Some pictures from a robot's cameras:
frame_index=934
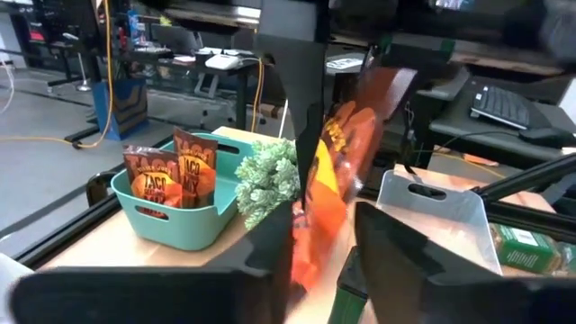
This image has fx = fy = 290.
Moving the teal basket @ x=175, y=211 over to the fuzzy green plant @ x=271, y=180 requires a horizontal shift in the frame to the right.
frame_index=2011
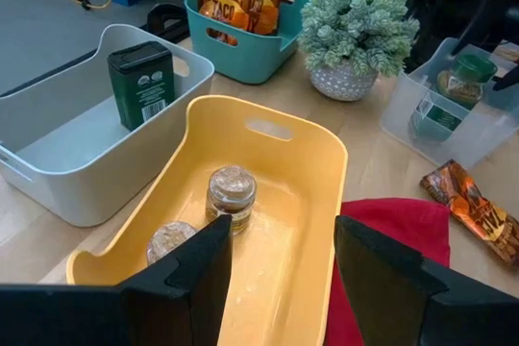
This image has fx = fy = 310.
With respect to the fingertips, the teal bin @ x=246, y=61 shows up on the left side of the frame.
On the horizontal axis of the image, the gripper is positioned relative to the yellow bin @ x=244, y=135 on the right.
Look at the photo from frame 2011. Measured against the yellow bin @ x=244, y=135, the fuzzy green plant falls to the right in the image.
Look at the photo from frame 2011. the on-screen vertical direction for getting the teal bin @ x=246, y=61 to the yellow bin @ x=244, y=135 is down
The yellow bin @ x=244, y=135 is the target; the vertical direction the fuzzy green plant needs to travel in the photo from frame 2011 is down.
